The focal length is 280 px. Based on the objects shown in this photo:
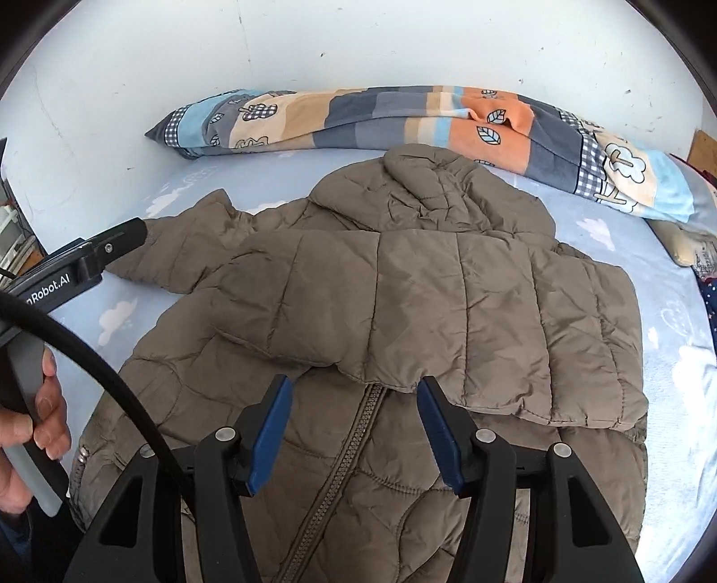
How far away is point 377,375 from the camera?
0.590 feet

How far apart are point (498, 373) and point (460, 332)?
0.135 ft

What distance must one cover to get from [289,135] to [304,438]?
66.9 cm

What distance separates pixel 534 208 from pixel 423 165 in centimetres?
15.0

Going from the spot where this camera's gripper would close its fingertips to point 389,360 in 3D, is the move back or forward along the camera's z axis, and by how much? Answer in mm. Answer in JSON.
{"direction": "forward", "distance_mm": 51}

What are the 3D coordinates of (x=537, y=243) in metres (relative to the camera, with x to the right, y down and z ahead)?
(0.200, -0.072, 0.246)

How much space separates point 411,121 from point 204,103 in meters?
0.638

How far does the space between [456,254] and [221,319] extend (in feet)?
0.693

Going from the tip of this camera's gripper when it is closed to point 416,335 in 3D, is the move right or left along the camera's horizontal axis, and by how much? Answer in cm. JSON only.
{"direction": "right", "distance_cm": 4.2}

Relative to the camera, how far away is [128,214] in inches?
22.53

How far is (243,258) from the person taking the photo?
0.231m

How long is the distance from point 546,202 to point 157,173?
1088mm

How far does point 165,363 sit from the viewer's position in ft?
0.699

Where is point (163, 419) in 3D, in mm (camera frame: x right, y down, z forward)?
(-158, 91, 177)

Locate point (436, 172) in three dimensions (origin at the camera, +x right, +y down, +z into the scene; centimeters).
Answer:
(10.3, -17.1, 30.3)

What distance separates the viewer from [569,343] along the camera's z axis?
0.550 ft

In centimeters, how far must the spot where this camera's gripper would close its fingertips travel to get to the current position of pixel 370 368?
5.4

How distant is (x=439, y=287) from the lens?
210mm

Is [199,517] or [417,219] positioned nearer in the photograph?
[199,517]

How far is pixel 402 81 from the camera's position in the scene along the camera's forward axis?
72.5cm

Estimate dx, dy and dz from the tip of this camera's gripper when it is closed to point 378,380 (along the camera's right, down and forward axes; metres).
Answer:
(0.015, 0.010, 0.051)

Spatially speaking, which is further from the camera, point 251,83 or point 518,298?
point 251,83

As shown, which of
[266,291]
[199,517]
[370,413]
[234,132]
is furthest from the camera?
[234,132]

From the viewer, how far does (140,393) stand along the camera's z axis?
19.1 cm

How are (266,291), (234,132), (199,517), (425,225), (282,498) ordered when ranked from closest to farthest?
(199,517) < (282,498) < (266,291) < (425,225) < (234,132)

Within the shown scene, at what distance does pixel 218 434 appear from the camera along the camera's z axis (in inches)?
2.80

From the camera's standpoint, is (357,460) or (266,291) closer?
(357,460)
